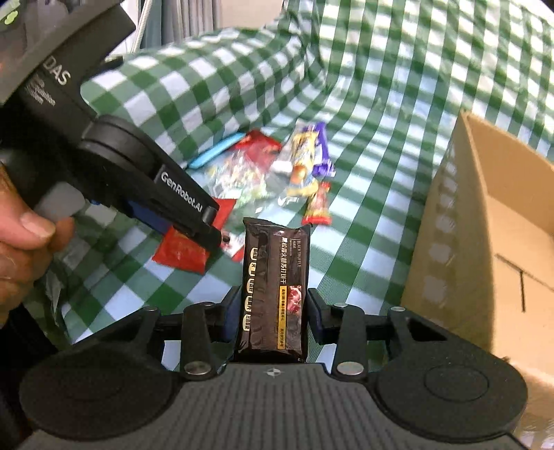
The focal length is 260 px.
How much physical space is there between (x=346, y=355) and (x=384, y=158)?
0.384 meters

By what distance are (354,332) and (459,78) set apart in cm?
55.6

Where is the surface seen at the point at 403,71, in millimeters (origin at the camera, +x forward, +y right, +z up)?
(406, 262, 331)

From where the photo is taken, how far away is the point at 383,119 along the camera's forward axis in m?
0.457

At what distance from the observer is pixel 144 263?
0.230 m

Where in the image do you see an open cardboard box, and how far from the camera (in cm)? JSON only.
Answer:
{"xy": [478, 214], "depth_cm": 11.9}

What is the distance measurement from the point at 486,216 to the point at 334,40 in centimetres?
52.9

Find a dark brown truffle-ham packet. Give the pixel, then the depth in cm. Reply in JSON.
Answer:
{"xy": [274, 277], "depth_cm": 12.9}

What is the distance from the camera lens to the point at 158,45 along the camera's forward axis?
0.581m

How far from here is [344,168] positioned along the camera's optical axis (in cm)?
35.2

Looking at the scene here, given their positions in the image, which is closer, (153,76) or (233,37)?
(153,76)

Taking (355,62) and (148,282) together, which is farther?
(355,62)

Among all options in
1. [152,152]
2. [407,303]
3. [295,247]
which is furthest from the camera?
[407,303]

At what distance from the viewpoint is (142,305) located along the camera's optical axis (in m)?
0.199

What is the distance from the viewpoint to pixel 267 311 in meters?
0.118

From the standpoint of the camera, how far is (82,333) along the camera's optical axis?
173 mm

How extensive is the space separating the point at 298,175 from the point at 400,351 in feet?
0.866

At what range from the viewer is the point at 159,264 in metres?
0.230

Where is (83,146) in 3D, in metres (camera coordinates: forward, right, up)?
(0.073, -0.072, 0.033)
